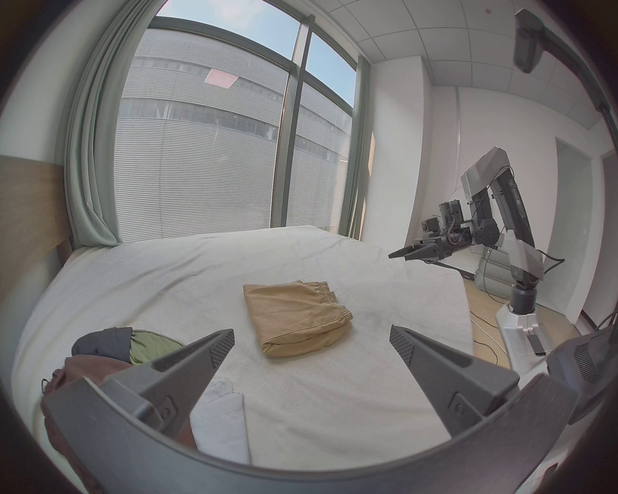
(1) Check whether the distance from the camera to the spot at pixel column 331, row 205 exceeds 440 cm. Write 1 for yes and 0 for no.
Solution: 0
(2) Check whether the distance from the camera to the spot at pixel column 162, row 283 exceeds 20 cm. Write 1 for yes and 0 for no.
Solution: 1
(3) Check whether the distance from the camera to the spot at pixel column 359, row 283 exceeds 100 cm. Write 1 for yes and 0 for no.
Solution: 0
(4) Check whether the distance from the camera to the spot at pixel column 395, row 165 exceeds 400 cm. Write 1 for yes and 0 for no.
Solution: 0
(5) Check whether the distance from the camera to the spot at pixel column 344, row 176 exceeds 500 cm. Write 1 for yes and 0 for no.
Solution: 0
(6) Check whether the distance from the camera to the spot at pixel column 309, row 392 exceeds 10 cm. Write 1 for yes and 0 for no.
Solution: 1
